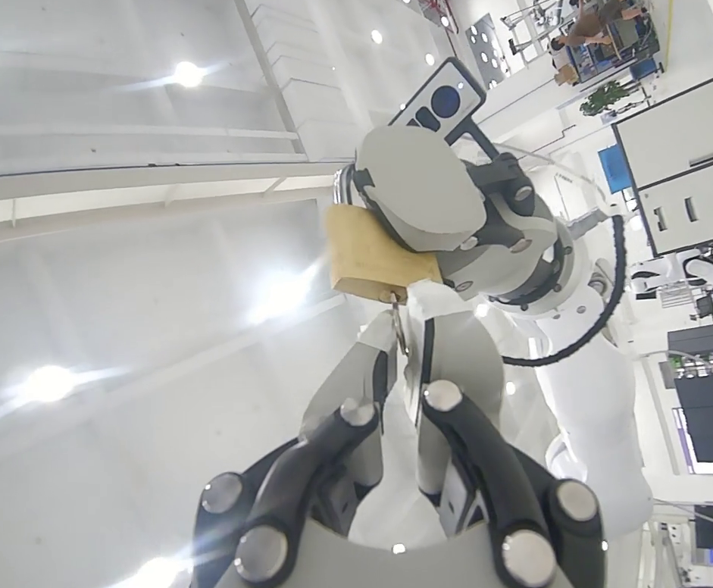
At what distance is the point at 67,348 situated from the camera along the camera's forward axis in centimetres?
219.3

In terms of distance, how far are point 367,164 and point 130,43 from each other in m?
3.707

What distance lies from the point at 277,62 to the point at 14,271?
9.604 feet

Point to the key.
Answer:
[398, 324]

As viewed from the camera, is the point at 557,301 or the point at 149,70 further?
the point at 149,70

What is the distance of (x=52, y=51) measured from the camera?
96.61 inches

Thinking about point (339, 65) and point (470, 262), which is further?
point (339, 65)

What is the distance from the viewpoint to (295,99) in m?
3.728

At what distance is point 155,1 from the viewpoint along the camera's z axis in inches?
120.22

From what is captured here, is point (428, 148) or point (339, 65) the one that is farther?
point (339, 65)

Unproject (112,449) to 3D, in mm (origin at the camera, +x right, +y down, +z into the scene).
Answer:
(-1499, 954, 2244)

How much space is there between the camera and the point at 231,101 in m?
3.401

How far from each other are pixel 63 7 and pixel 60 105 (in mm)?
763

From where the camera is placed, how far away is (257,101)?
11.755ft

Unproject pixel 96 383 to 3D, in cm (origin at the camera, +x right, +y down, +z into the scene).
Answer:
(-158.3, 54.4, 225.5)

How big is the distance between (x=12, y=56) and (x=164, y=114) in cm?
96.0

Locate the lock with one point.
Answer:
(367, 255)

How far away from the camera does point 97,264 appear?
2.402 metres

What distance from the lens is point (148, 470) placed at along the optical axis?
237.7cm
